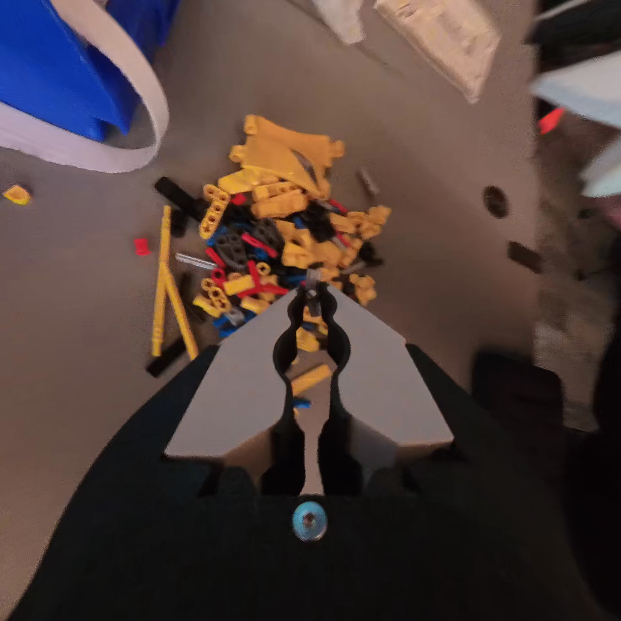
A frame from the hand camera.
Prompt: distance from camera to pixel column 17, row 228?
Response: The z-distance from the camera to pixel column 17, row 228 is 15.4 cm.

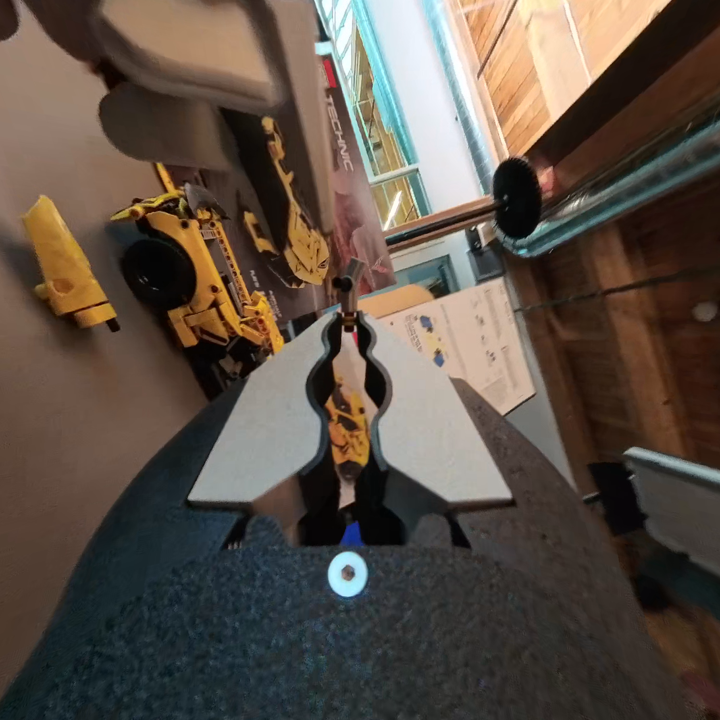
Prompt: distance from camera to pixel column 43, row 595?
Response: The z-distance from the camera to pixel column 43, row 595 is 11.5 cm.

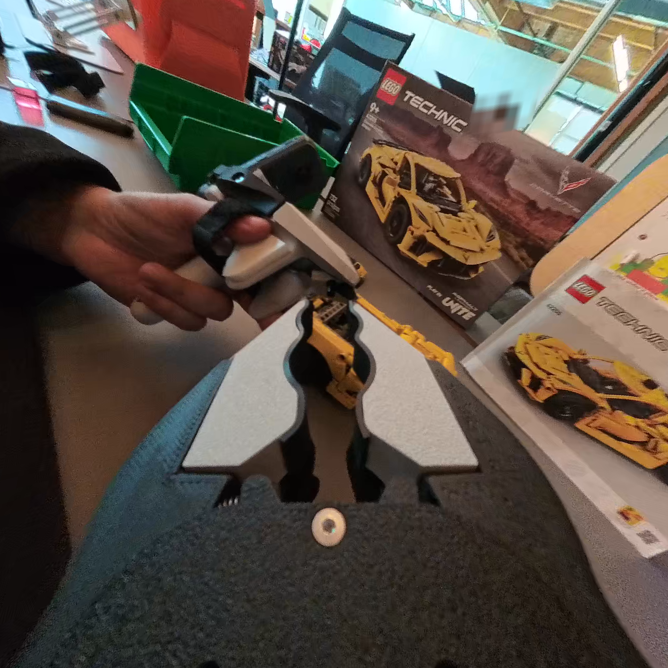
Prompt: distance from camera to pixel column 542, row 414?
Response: The z-distance from the camera to pixel column 542, row 414 is 35.1 cm.

